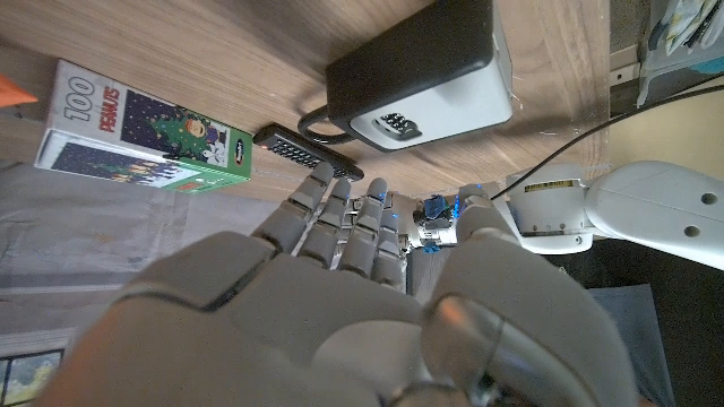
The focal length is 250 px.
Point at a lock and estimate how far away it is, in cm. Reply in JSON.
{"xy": [421, 79], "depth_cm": 15.6}
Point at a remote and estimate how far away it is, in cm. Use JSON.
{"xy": [302, 152], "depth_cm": 32.1}
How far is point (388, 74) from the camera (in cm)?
16.7
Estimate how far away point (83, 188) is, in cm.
48.6
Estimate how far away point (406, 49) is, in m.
0.158
